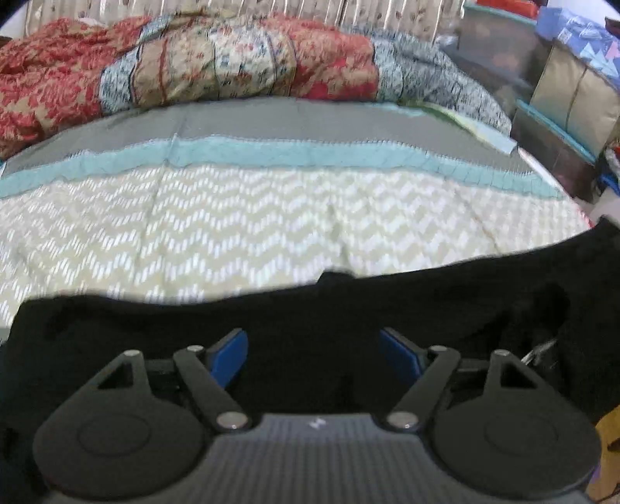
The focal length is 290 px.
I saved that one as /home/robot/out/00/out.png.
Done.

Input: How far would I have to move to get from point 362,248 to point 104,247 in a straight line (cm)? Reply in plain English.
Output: The segment joining point 362,248 and point 104,247 has a length of 27.0 centimetres.
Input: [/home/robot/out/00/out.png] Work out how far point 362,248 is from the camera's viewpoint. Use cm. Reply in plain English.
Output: In camera coordinates, point 362,248 has a depth of 29.9 centimetres.
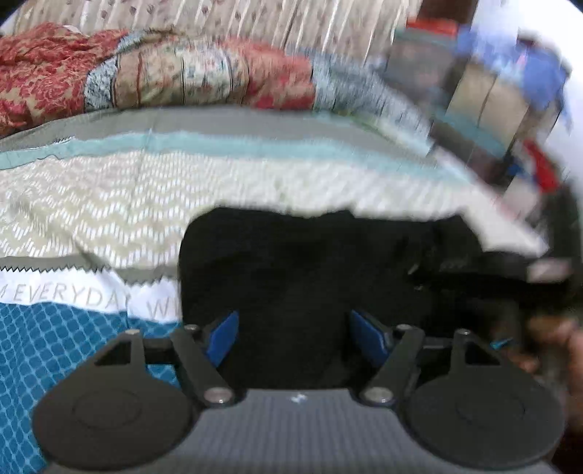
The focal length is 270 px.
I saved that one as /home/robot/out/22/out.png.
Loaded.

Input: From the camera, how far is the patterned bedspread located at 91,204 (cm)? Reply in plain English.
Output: The photo places the patterned bedspread located at 91,204 at a depth of 24.9 centimetres.
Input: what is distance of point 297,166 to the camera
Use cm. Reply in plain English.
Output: The photo places point 297,166 at a depth of 46.9 centimetres.
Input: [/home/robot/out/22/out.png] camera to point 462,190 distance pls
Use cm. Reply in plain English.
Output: Point 462,190 is at a depth of 62.3 centimetres.
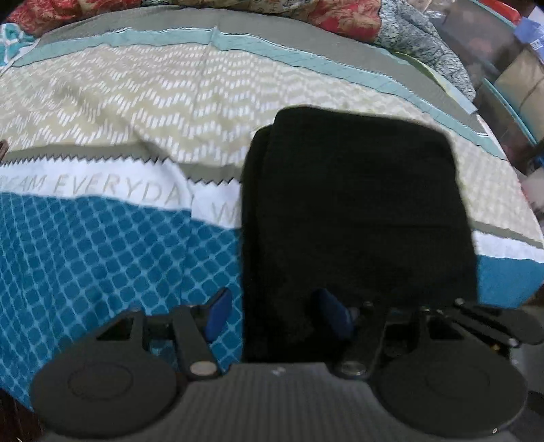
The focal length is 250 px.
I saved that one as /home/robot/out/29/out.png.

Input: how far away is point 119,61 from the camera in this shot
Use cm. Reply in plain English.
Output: In camera coordinates, point 119,61 has a depth of 24.8 centimetres.
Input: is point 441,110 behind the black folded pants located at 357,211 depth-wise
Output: yes
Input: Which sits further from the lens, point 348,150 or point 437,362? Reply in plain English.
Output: Of the pair point 437,362 and point 348,150, the one farther out is point 348,150.
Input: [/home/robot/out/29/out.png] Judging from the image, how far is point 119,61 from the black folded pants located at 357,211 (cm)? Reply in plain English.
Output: The distance from point 119,61 to the black folded pants located at 357,211 is 37.7 centimetres.
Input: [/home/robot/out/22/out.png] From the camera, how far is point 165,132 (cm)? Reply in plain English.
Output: Seen from the camera, point 165,132 lies at a depth of 45.6 centimetres.
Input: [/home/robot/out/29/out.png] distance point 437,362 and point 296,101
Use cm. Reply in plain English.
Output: distance from point 437,362 to point 296,101 is roughly 32.8 centimetres
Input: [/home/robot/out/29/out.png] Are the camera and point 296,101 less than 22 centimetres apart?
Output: no
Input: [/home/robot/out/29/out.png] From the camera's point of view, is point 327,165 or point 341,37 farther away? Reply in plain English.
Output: Of point 341,37 and point 327,165, the one farther from the camera is point 341,37.
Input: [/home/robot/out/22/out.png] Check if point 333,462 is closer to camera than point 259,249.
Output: yes
